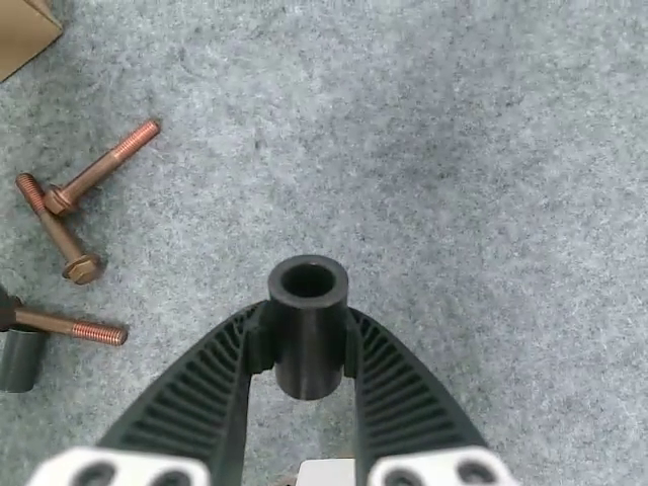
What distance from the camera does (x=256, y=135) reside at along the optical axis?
0.268m

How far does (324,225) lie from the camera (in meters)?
0.262

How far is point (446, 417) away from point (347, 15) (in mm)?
250

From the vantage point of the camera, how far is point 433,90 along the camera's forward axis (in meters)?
0.265

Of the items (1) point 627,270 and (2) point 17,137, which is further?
(2) point 17,137

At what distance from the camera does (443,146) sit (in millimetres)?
263

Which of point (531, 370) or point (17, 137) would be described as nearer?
point (531, 370)

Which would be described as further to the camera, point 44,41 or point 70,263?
point 44,41

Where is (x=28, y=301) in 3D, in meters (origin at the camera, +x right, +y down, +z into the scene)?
(-0.178, 0.034, 0.267)

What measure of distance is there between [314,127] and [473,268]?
12.2cm

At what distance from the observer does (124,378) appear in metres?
0.261

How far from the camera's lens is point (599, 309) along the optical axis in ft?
0.827

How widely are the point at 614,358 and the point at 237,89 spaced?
261 mm

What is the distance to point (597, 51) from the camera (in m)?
0.263

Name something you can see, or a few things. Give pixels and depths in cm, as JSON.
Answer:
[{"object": "grey carpet", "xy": [485, 151], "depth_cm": 26.2}, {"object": "black sleeve", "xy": [307, 323], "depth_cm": 10.9}]

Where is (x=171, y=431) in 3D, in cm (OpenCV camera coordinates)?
(-2.9, 3.3, 8.1)

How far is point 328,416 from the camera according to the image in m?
0.254

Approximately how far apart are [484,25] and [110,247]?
0.830 ft
